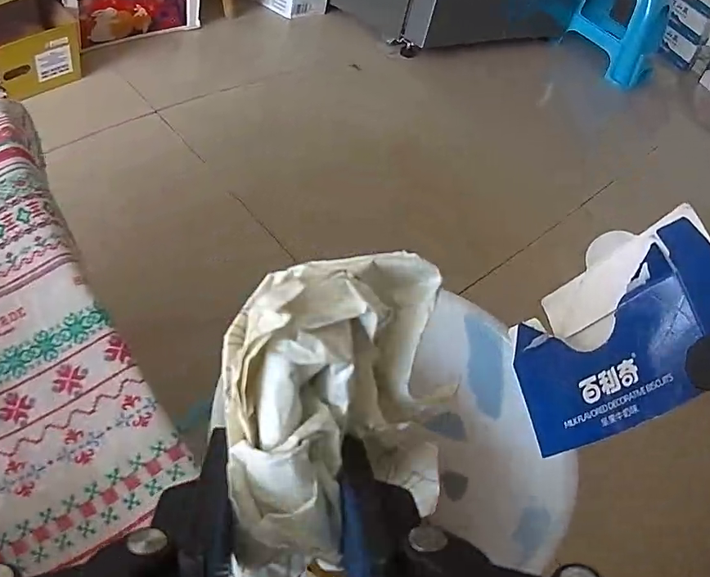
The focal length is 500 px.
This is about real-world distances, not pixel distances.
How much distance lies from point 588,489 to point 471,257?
0.38 m

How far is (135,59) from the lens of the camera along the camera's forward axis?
944 millimetres

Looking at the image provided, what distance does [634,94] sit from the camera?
4.956ft

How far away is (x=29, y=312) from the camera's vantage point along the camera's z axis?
0.21m

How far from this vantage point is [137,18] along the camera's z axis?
3.148 ft

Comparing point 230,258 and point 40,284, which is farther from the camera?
point 230,258

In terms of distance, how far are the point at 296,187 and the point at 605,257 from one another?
2.067 ft

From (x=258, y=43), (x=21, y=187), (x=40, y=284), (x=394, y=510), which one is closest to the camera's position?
(x=394, y=510)

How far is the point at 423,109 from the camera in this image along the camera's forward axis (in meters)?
1.02

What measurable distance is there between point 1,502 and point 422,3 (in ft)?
4.01

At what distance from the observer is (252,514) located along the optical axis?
90 mm

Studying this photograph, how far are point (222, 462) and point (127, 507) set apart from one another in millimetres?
108

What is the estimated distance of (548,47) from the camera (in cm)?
153.3

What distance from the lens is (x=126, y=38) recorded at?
3.237ft

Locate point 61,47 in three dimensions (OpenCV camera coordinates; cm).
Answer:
(-55.3, -48.8, 78.4)

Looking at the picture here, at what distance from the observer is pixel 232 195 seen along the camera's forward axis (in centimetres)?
73.7

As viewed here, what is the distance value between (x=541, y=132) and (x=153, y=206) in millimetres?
877

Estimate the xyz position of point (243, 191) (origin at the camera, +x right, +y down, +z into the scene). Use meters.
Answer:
(-0.168, -0.149, 0.747)

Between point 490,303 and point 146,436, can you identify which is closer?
point 146,436

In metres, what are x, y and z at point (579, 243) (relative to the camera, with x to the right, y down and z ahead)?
(0.419, -0.087, 0.870)

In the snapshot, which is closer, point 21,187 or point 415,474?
point 415,474

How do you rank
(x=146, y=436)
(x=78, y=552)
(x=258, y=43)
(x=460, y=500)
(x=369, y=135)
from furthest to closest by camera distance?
1. (x=258, y=43)
2. (x=369, y=135)
3. (x=460, y=500)
4. (x=146, y=436)
5. (x=78, y=552)

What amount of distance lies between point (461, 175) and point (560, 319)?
2.413ft
